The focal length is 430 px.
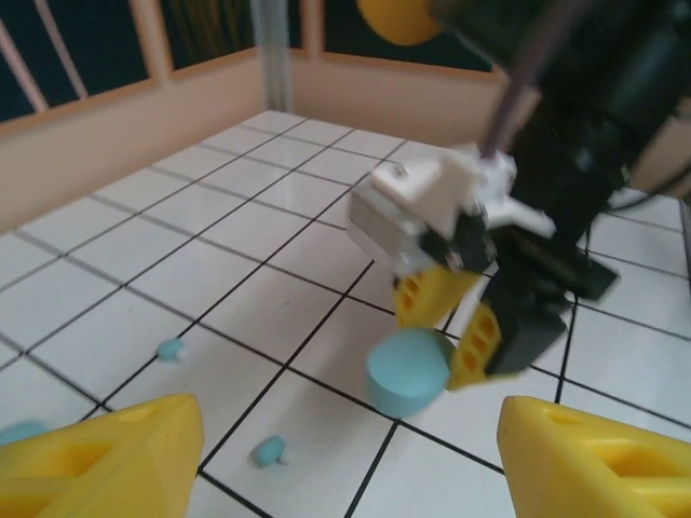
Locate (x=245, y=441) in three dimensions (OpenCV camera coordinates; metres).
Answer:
(-0.069, 0.127, 0.298)

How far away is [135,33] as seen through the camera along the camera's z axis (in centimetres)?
58.4

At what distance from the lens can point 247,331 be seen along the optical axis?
380 millimetres

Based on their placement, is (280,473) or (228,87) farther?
(228,87)

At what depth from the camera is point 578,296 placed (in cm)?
19.3

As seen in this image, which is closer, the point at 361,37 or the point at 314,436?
the point at 314,436

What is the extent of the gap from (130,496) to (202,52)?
0.76 m

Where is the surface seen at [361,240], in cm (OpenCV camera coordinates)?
(0.8, -0.9, 18.5)

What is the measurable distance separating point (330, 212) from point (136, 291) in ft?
0.80

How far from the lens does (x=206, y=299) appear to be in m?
0.41

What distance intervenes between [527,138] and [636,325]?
28.2cm

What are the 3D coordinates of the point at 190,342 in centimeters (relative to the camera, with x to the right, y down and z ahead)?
(-13.2, 7.0, 36.9)

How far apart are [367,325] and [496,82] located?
49.5 cm

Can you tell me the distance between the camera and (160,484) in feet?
0.23

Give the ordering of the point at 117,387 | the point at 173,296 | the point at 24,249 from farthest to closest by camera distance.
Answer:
the point at 24,249 → the point at 173,296 → the point at 117,387

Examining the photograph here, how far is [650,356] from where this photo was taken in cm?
36.0

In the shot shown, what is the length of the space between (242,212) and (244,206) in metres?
0.01

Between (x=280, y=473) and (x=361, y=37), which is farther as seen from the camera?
(x=361, y=37)

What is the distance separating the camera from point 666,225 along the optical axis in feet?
1.71

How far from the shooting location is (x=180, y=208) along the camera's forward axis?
546mm

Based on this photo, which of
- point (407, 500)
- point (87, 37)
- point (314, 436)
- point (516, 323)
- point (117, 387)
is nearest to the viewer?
point (516, 323)

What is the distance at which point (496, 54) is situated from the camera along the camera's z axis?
17.3 centimetres

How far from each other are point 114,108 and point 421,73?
1.576 ft
